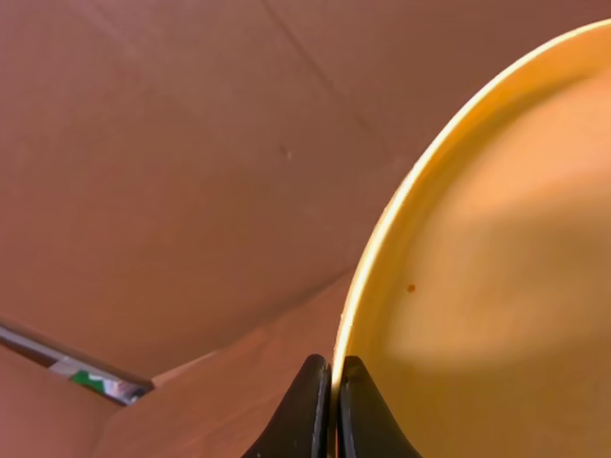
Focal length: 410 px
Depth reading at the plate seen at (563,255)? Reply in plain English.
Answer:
Maybe 0.117 m.
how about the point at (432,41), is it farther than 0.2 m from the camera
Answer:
Yes
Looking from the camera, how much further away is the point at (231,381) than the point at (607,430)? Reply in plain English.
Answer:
By about 0.566 m.
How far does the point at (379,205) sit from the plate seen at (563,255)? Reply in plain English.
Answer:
Close to 0.473 m.
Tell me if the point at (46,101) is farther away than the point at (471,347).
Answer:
Yes
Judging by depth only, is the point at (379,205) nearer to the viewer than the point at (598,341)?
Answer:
No
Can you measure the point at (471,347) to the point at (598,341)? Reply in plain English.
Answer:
approx 0.050 m
